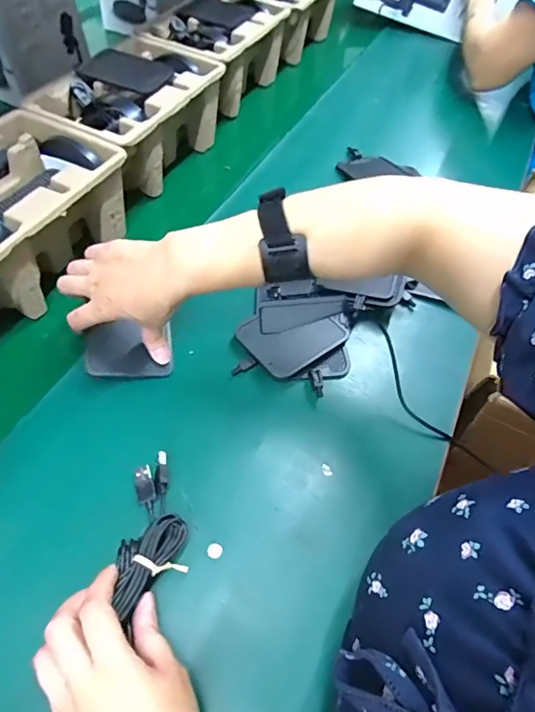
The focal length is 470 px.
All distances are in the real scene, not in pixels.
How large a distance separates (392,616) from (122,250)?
1.073 ft

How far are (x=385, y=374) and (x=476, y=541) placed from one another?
0.887 ft

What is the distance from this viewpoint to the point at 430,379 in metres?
0.471

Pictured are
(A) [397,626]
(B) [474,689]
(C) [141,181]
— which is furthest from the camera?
(C) [141,181]

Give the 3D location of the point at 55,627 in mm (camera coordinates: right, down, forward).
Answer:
(-130, 167, 285)

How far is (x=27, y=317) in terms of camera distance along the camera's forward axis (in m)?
0.483

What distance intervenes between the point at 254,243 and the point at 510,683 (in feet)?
0.934

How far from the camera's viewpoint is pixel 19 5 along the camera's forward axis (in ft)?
2.065

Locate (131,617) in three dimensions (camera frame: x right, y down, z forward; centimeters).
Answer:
(-9.1, 17.4, 31.0)

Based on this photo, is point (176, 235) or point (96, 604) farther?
point (176, 235)

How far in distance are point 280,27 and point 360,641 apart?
2.773 ft

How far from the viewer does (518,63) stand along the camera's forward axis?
757mm

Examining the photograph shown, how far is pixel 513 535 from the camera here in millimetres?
203

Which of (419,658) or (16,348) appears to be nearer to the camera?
(419,658)

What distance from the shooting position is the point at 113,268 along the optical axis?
39.2cm

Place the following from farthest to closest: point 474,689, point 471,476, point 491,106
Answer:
point 491,106
point 471,476
point 474,689

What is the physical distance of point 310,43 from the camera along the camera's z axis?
3.102 feet

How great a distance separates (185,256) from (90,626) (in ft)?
0.835

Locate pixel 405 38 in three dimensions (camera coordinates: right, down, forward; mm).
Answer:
(283, -649, 950)

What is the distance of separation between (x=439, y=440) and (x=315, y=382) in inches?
5.01

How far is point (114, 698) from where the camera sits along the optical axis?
0.253 m

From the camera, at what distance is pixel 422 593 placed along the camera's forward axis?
8.38 inches

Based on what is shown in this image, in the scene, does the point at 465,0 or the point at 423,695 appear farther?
the point at 465,0
